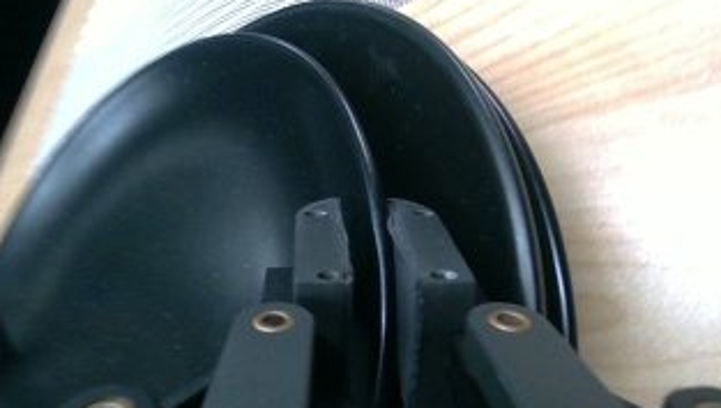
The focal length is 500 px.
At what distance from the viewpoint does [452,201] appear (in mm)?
97

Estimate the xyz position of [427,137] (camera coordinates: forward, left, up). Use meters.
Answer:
(0.104, -0.013, 0.014)

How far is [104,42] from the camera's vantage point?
1.470 feet

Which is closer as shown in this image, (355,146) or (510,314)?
(510,314)

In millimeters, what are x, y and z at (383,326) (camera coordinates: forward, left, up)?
(85, -4, -21)

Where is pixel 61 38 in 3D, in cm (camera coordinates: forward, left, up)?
(58.8, 36.8, 20.5)

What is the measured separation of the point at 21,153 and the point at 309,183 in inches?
21.02

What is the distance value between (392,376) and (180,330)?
100 millimetres

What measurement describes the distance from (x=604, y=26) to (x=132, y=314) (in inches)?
6.83

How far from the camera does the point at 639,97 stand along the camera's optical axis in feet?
0.406

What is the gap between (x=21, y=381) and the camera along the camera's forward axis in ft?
0.590

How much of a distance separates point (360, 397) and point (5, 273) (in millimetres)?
187

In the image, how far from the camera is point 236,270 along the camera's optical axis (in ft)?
0.511

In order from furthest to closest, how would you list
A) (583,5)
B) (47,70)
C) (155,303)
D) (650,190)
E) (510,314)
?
(47,70) > (155,303) > (583,5) > (650,190) > (510,314)

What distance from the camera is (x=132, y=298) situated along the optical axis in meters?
0.176

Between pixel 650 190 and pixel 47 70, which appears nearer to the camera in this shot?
pixel 650 190

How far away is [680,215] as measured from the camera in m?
0.109

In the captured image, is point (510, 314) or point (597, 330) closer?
point (510, 314)

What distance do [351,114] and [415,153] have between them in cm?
1.6

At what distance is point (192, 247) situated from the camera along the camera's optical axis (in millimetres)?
169

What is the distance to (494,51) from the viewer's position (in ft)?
0.512

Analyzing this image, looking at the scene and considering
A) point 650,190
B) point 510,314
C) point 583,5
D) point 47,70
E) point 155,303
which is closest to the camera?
point 510,314

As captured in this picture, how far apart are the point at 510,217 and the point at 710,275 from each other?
48mm
